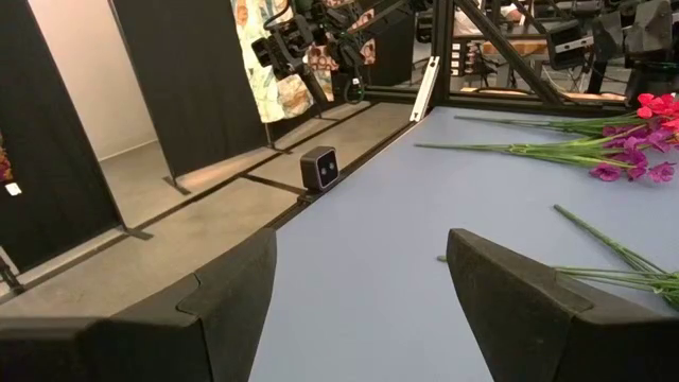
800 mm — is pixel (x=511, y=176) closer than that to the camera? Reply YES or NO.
YES
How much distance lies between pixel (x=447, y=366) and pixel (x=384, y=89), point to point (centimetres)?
71.8 cm
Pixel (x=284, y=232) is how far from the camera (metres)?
0.369 m
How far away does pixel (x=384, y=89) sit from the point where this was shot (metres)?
0.843 m
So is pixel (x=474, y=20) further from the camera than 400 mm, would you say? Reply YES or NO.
YES
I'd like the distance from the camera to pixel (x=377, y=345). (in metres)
0.239 m
